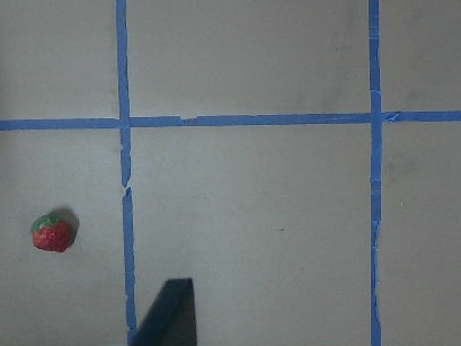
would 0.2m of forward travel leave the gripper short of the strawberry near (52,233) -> Yes
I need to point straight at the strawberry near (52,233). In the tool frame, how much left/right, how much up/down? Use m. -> 0.255 to the left; 0.099 down
